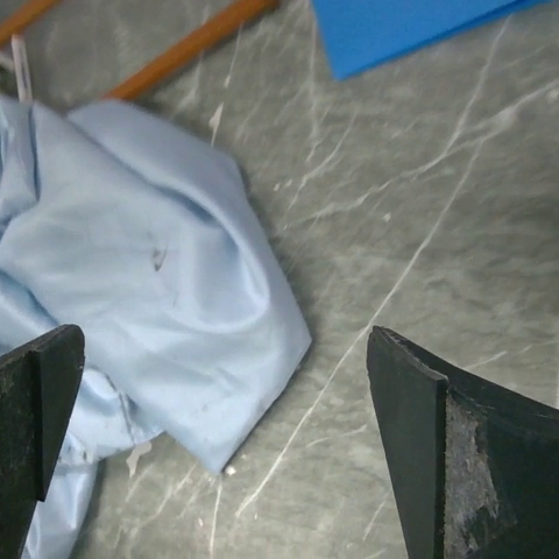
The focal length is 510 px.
What's the approach-axis offset to the crumpled pillowcase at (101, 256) from the fingertips?
approximately 7.1 in

The crumpled pillowcase sits on which side of the fingers, left or right?
left

